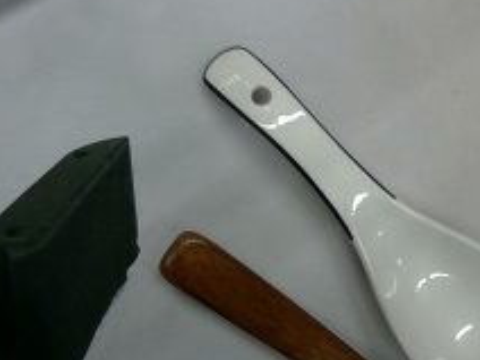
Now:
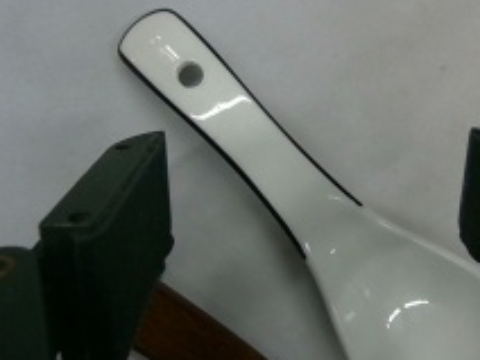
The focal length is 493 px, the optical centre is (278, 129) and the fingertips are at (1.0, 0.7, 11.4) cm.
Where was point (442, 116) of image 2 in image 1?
[456, 130]
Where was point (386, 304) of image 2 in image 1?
[418, 281]
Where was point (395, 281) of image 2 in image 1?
[425, 262]
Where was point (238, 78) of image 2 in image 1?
[298, 98]
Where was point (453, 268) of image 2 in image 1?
[471, 251]
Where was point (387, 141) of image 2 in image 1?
[413, 149]
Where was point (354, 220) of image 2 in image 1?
[390, 210]
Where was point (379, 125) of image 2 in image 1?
[406, 136]
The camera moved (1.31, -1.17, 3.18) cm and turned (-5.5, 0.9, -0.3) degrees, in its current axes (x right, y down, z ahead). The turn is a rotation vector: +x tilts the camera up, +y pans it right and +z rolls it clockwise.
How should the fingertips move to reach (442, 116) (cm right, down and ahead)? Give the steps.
Match in image 1: (456, 130)
Lens distortion: small
With the camera's turn undone = (456, 130) rotated by (5.5, -0.9, 0.3) degrees = (448, 84)
Disparity in y = 84 - 116 = -32 px
Pixels from centre = 84 - 129 = -45 px
Depth = (focal length × move down - pixels from centre × move ahead) / disparity = (493 × (-1.17) - (-45) × 3.18) / (-32) = (-576.81 - (-143.1)) / (-32) = -433.71 / (-32) = 13.6 cm
Right of the camera = (x - centre x) × depth / focal length = (442 - 278) × 13.6 / 493 = 4.5 cm
Down from the camera = (y - centre y) × depth / focal length = (116 - 129) × 13.6 / 493 = -0.4 cm
From the fingertips = (right, down, depth) - fingertips = (4.5, -0.4, 13.6) - (1.0, 0.7, 11.4) = (3.5, -1.1, 2.2) cm
Between the fingers? no
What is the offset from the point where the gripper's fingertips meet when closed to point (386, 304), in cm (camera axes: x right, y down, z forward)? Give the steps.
Match in image 1: (418, 281)
Lens distortion: small
With the camera's turn undone = (418, 281) rotated by (5.5, -0.9, 0.3) degrees = (406, 231)
Disparity in y = 231 - 304 = -73 px
Pixels from centre = 231 - 129 = 102 px
Depth = (focal length × move down - pixels from centre × move ahead) / disparity = (493 × (-1.17) - 102 × 3.18) / (-73) = (-576.81 - 324.36) / (-73) = -901.17 / (-73) = 12.3 cm
Right of the camera = (x - centre x) × depth / focal length = (386 - 278) × 12.3 / 493 = 2.7 cm
Down from the camera = (y - centre y) × depth / focal length = (304 - 129) × 12.3 / 493 = 4.4 cm
From the fingertips = (right, down, depth) - fingertips = (2.7, 4.4, 12.3) - (1.0, 0.7, 11.4) = (1.7, 3.7, 0.9) cm
Between the fingers? no
